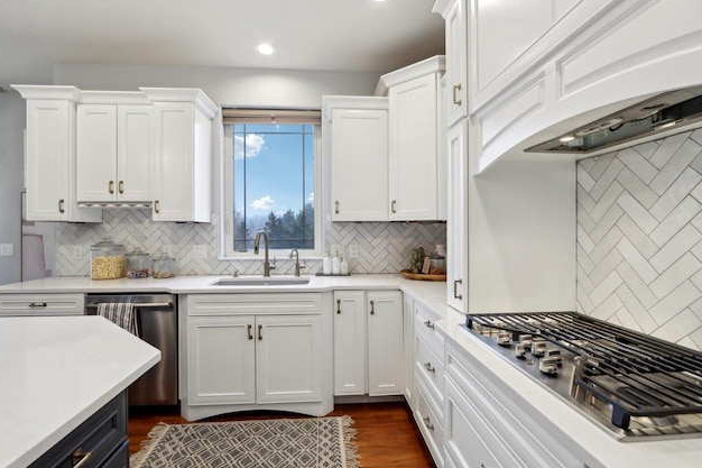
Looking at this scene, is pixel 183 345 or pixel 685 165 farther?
pixel 183 345

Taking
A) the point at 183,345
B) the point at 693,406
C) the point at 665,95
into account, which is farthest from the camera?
the point at 183,345

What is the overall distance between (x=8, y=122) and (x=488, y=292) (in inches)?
199

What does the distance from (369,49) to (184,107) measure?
1540 mm

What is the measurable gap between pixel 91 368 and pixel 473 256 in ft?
4.85

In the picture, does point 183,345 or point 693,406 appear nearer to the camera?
point 693,406

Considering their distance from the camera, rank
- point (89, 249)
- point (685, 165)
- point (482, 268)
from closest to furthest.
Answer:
point (685, 165), point (482, 268), point (89, 249)

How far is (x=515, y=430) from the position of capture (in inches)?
38.9

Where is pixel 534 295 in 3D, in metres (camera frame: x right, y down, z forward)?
(0.85, 0.29, 1.72)

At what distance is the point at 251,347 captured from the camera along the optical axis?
2.56 metres

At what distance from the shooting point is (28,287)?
2597 mm

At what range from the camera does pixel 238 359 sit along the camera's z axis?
101 inches

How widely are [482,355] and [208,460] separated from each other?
1746mm

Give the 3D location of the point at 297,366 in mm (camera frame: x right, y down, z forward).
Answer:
(-369, 916, 2579)

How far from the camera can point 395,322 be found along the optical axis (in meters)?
2.66

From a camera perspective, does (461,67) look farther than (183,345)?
No

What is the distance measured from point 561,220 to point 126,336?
1.87 meters

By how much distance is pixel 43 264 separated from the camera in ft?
13.2

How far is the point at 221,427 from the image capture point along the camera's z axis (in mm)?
2452

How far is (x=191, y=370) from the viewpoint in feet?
8.33

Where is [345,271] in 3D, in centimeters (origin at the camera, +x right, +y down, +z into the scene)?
(-4, 31, 317)

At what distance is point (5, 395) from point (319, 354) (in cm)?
190

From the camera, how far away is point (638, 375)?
0.91 metres
